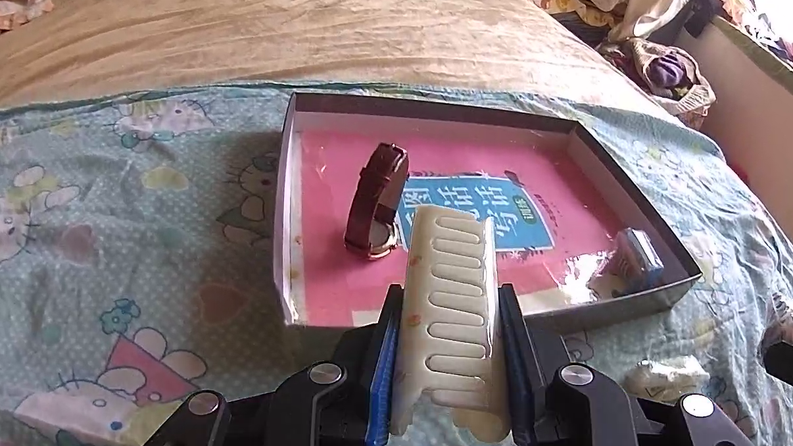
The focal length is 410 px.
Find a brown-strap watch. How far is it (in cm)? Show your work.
Position in the image: (377, 210)
Endpoints: (366, 256), (391, 143)
Size in pixels = √((391 - 366)² + (256 - 143)²) = 116 px
True size ≈ 7.0 cm
Distance = focal length × true size / size in pixels = 410 × 7.0 / 116 = 24.7 cm
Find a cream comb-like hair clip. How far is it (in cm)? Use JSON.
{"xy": [449, 302], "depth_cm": 10.3}
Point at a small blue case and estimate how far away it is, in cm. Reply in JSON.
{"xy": [640, 256], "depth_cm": 28.0}
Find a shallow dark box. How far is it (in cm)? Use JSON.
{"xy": [620, 177], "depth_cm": 36.7}
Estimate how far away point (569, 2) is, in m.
1.536
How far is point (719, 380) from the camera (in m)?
0.248
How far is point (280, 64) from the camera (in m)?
0.416
